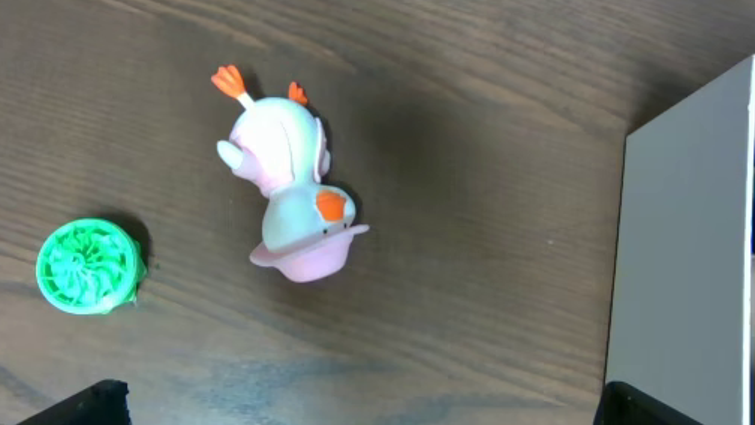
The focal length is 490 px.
Left/right offset of the green round toy located at x=90, y=270 with respect to the end effector? Tell me briefly.
Something like 14.0 centimetres to the left.

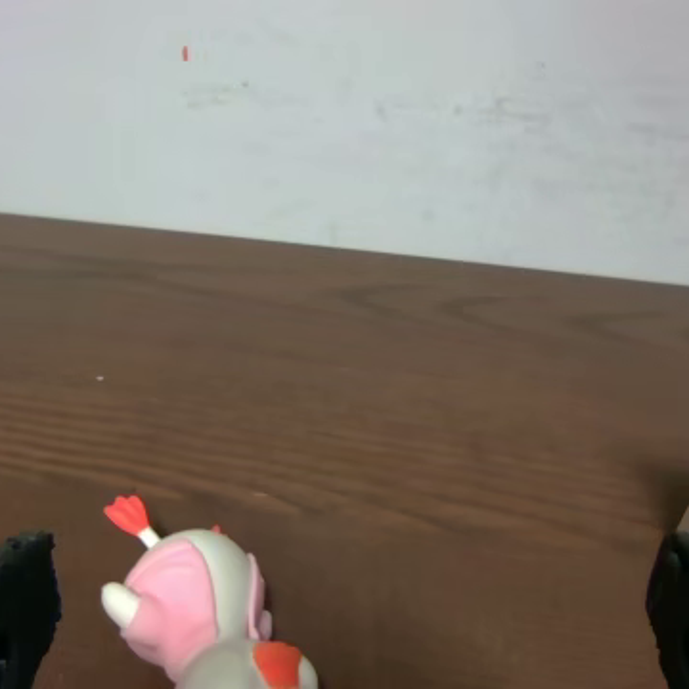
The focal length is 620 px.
Left/right offset of the pink duck toy with respect to the end effector? Tell me briefly.
Something like 5.6 centimetres to the left.

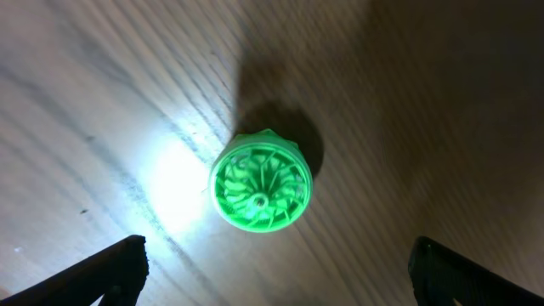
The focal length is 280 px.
Left/right offset of the green round toy with respect to the end effector? Tell me briefly.
Something like 0.5 centimetres to the left.

